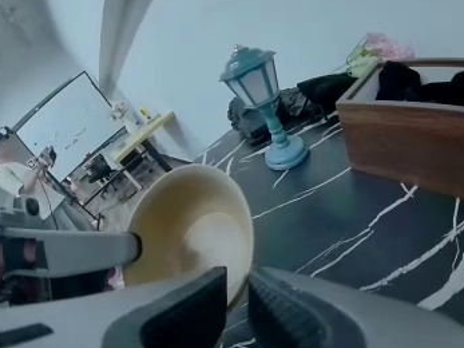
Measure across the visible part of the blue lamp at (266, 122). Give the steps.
Actual span ≈ 19.0 cm
Opposite edges: (239, 46), (283, 169)
Span in the image = √((283 - 239)² + (169 - 46)²) = 131 px
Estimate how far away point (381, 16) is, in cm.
32.7
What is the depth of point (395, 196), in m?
0.18
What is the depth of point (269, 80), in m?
0.25
